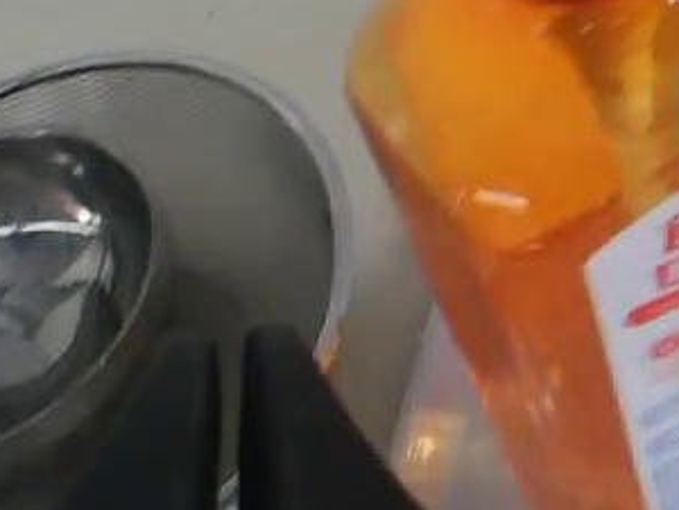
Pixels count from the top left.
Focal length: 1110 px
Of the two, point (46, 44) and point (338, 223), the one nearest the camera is point (338, 223).
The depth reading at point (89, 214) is 41.6 centimeters.
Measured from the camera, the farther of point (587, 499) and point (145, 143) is point (145, 143).
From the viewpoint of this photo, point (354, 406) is 41.1 centimeters away.
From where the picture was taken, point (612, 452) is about 24.9 centimeters away.
